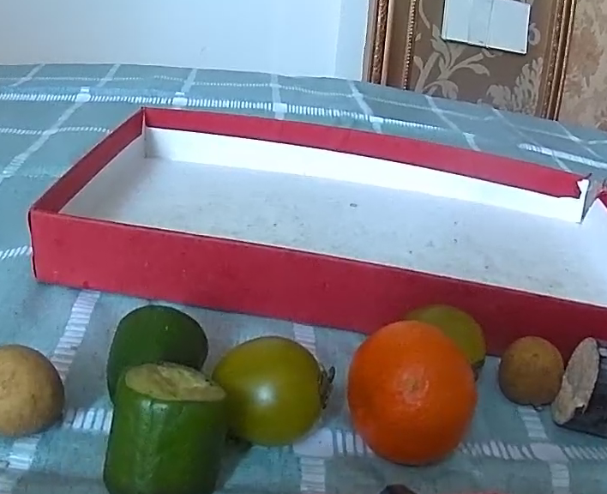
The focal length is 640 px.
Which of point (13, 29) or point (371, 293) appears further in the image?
point (13, 29)

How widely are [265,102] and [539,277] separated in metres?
0.337

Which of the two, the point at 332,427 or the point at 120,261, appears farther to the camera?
the point at 120,261

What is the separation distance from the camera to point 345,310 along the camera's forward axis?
10.04 inches

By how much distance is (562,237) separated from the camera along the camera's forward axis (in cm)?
40.0

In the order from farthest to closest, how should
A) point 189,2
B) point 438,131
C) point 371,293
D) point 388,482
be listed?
point 189,2
point 438,131
point 371,293
point 388,482

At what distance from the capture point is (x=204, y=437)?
16.5cm

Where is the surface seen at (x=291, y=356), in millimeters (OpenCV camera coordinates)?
(-4, 33, 193)

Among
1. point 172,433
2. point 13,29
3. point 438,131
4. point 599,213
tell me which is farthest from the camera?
point 13,29

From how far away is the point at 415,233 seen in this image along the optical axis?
36.5 cm

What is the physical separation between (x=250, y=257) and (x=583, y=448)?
149mm

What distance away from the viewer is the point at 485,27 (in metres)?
0.994

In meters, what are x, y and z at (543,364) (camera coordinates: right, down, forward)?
(0.093, 0.042, 0.231)

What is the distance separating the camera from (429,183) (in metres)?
0.423

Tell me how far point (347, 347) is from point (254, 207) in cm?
13.3

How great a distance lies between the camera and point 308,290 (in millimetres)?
252

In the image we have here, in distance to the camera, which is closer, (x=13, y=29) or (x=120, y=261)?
(x=120, y=261)

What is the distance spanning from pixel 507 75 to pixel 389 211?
2.562 ft

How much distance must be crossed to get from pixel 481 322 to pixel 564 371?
0.042m

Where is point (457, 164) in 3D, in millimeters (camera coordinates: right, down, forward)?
(105, -57, 421)

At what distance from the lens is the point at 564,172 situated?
1.388ft

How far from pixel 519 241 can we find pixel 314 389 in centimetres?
23.7

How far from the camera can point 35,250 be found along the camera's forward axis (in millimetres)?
252
